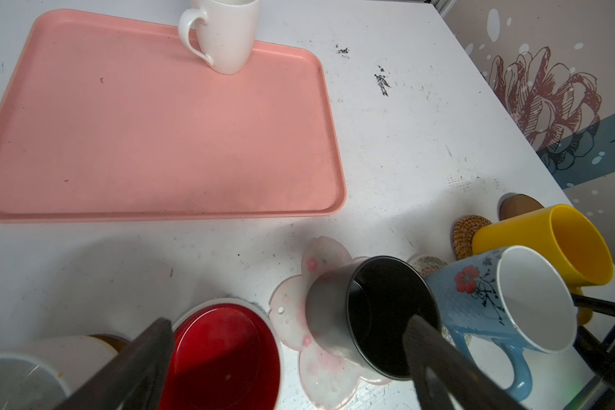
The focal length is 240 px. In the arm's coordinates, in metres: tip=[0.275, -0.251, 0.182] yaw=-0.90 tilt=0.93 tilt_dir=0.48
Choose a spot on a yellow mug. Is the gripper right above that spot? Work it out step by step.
Yellow mug: pixel (531, 227)
Spot straight below the gripper: (252, 322)
Offset right in the picture ≈ 0.304 m
Offset up in the picture ≈ 0.083 m
Picture right, in the arm's axes = (cos(yaw), sin(yaw)) = (cos(-0.90), sin(-0.90)) = (0.622, -0.783)
Picture up, in the arm's axes = (-sin(yaw), cos(yaw)) = (0.783, 0.622)
Move = offset right × picture right + offset up × picture up = 0.304 × (0.622, -0.783) + 0.083 × (0.783, 0.622) = (0.254, -0.186) m
Target = tip + move = (0.275, -0.251) + (0.254, -0.186) = (0.529, -0.437) m
Length of the move = √(0.254² + (-0.186)²) = 0.315 m
Lined up (within 0.02 m)? 0.315 ≥ 0.02, so no
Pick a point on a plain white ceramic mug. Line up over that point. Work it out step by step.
Plain white ceramic mug: pixel (227, 22)
Spot straight below the gripper: (252, 322)
Offset right in the picture ≈ -0.045 m
Offset up in the picture ≈ 0.282 m
Picture right, in the arm's axes = (cos(yaw), sin(yaw)) = (cos(-0.90), sin(-0.90)) = (0.622, -0.783)
Picture up, in the arm's axes = (-sin(yaw), cos(yaw)) = (0.783, 0.622)
Move = offset right × picture right + offset up × picture up = -0.045 × (0.622, -0.783) + 0.282 × (0.783, 0.622) = (0.193, 0.211) m
Target = tip + move = (0.275, -0.251) + (0.193, 0.211) = (0.468, -0.040) m
Length of the move = √(0.193² + 0.211²) = 0.286 m
Lined up already (within 0.02 m)? 0.286 ≥ 0.02, so no
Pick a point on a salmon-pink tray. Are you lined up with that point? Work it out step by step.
Salmon-pink tray: pixel (124, 134)
Spot straight below the gripper: (252, 322)
Offset right in the picture ≈ -0.149 m
Offset up in the picture ≈ 0.182 m
Picture right, in the arm's axes = (cos(yaw), sin(yaw)) = (cos(-0.90), sin(-0.90)) = (0.622, -0.783)
Picture up, in the arm's axes = (-sin(yaw), cos(yaw)) = (0.783, 0.622)
Move = offset right × picture right + offset up × picture up = -0.149 × (0.622, -0.783) + 0.182 × (0.783, 0.622) = (0.050, 0.230) m
Target = tip + move = (0.275, -0.251) + (0.050, 0.230) = (0.325, -0.021) m
Length of the move = √(0.050² + 0.230²) = 0.235 m
Lined up (within 0.02 m)? 0.235 ≥ 0.02, so no
